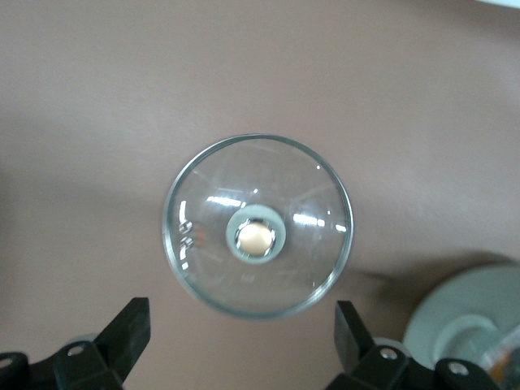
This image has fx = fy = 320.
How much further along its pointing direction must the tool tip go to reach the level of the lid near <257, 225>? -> 20.5 centimeters.
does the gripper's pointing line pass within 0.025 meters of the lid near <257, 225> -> Yes.
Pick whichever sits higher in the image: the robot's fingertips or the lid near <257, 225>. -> The lid near <257, 225>.
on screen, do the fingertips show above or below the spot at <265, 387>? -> Above.
